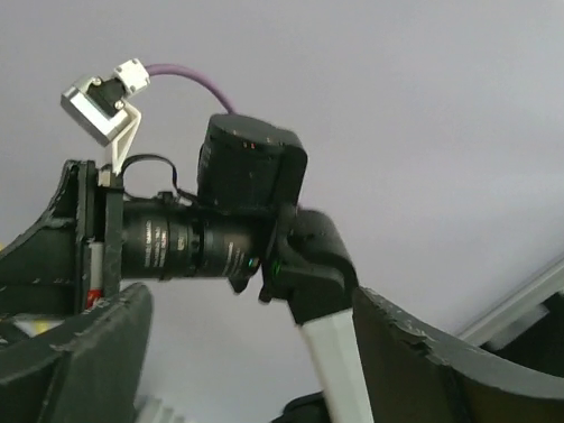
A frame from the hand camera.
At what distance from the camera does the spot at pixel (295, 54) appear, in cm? 63.8
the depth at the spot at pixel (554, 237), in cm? 70.1
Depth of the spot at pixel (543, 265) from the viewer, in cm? 71.5
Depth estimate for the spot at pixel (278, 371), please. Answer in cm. 82.0
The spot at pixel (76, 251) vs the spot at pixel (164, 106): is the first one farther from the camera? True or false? false
